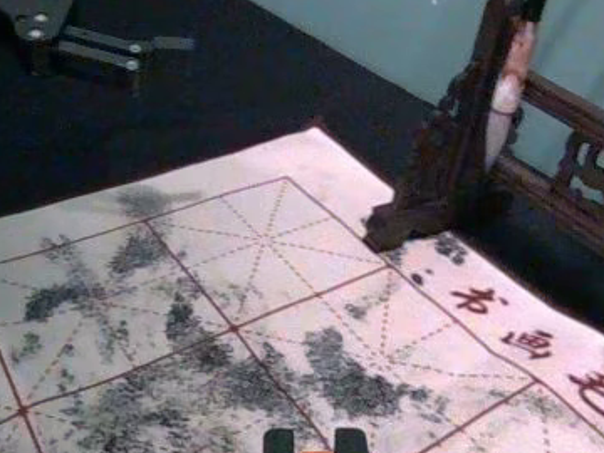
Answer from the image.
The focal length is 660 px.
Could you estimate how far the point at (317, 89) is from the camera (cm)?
52.6 cm
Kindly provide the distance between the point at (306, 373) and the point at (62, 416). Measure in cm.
10.4 cm
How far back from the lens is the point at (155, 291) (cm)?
32.7 cm
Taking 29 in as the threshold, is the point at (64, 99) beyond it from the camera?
no
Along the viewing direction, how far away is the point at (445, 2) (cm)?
49.0 cm
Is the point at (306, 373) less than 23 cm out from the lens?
no
